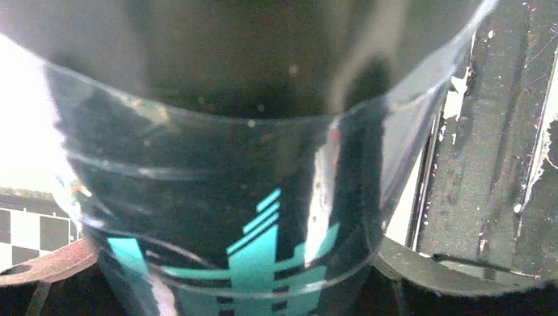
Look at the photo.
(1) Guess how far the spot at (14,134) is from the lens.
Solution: 34.7 cm.
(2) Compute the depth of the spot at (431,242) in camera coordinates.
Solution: The spot at (431,242) sits about 27.0 cm away.
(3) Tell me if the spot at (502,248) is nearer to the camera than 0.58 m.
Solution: Yes
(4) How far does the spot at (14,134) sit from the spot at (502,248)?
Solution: It's about 45.5 cm.
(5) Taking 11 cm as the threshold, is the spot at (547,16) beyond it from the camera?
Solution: Yes
